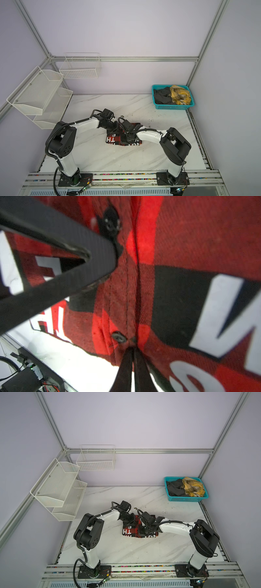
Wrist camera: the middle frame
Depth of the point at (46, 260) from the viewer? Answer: 8.4 centimetres.
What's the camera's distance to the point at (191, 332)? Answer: 6.6 centimetres.
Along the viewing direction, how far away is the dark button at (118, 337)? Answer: 8.5 centimetres.
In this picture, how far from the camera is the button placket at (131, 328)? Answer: 7.9 centimetres.
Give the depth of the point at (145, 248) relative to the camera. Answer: 6.2 centimetres.
